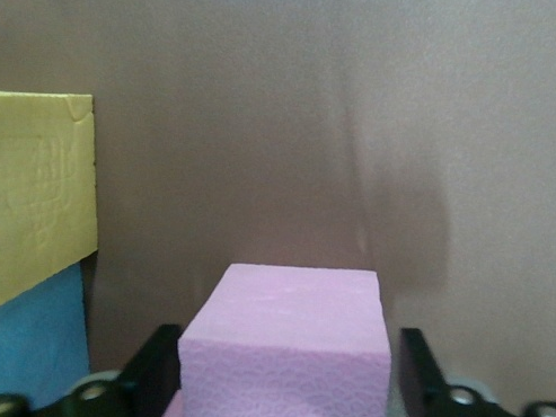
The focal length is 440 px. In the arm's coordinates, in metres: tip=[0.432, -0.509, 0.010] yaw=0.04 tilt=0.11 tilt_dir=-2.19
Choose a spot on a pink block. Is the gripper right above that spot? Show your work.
Pink block: pixel (282, 362)
Going straight down, the gripper lands at: (290, 356)
Offset right in the picture ≈ 0.004 m
Offset up in the picture ≈ 0.024 m
Picture right, in the arm's axes = (cos(yaw), sin(yaw)) = (cos(0.04), sin(0.04)) = (0.999, 0.040)
Picture up, in the arm's axes = (-sin(yaw), cos(yaw)) = (-0.040, 0.999)
Move = offset right × picture right + offset up × picture up = 0.004 × (0.999, 0.040) + 0.024 × (-0.040, 0.999) = (0.003, 0.024) m
New position = tip + move = (0.432, -0.509) + (0.003, 0.024) = (0.435, -0.485) m
Distance to move = √(0.003² + 0.024²) = 0.024 m
Lined up (within 0.02 m)? 0.024 ≥ 0.02, so no
